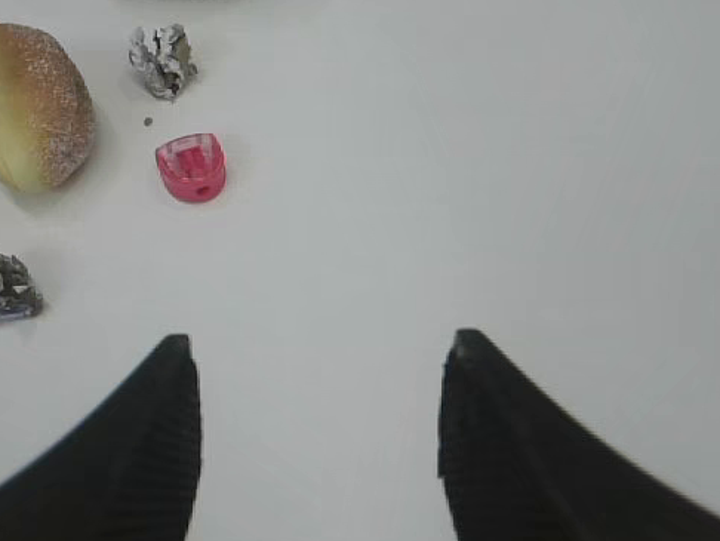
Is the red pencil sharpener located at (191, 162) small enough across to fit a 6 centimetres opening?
Yes

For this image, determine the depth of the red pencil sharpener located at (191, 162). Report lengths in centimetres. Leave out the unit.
40.7

